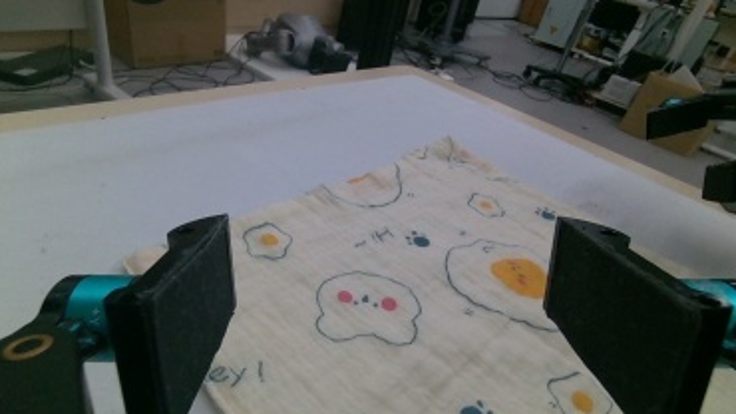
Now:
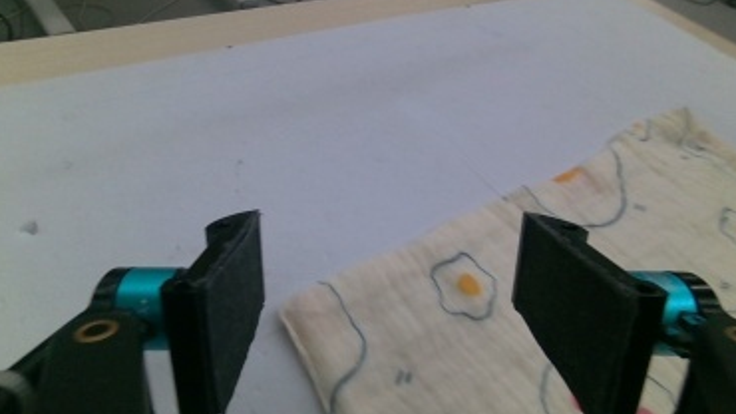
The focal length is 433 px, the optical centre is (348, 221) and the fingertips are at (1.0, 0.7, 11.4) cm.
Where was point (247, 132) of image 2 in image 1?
[111, 167]
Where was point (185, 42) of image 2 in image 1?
[65, 119]
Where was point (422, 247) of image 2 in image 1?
[238, 221]
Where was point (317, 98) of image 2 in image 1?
[171, 145]
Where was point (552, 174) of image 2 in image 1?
[346, 178]
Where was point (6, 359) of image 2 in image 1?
out of view
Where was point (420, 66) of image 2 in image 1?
[257, 124]
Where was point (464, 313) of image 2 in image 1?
[264, 255]
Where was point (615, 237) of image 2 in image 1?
[389, 212]
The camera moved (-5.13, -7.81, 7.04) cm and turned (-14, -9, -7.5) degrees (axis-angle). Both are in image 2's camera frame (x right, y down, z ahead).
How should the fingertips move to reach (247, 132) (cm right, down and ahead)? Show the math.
Same point in image 1: (111, 167)
Lens distortion: small
With the camera's turn undone = (111, 167) rotated by (14, 9, 7.5) degrees = (196, 35)
Parallax in y = 35 − 132 = -97 px
Pixels from centre = 35 − 221 = -186 px
Depth = (focal length × move down − pixels from centre × move ahead) / parallax = (433 × (-7.81) − (-186) × 7.04) / (-97) = (-3381.73 − (-1309.44)) / (-97) = -2072.29 / (-97) = 21.4 cm
Right of the camera = (x − centre x) × depth / focal length = (247 − 348) × 21.4 / 433 = -5.0 cm
Down from the camera = (y − centre y) × depth / focal length = (132 − 221) × 21.4 / 433 = -4.4 cm
Offset = (right, down, depth) − fingertips = (-5.0, -4.4, 21.4) − (1.0, 0.7, 11.4) = (-6.0, -5.1, 10.0) cm
Would the fingertips close on that exact spot? no
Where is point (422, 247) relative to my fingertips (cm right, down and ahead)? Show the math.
Same point in image 1: (238, 221)
Lens distortion: small
With the camera's turn undone = (238, 221) rotated by (14, 9, 7.5) degrees = (314, 104)
Parallax in y = 104 − 247 = -143 px
Pixels from centre = 104 − 221 = -117 px
Depth = (focal length × move down − pixels from centre × move ahead) / parallax = (433 × (-7.81) − (-117) × 7.04) / (-143) = (-3381.73 − (-823.68)) / (-143) = -2558.05 / (-143) = 17.9 cm
Right of the camera = (x − centre x) × depth / focal length = (422 − 348) × 17.9 / 433 = 3.1 cm
Down from the camera = (y − centre y) × depth / focal length = (247 − 221) × 17.9 / 433 = 1.1 cm
Offset = (right, down, depth) − fingertips = (3.1, 1.1, 17.9) − (1.0, 0.7, 11.4) = (2.1, 0.4, 6.5) cm
Would the fingertips close on that exact spot? no
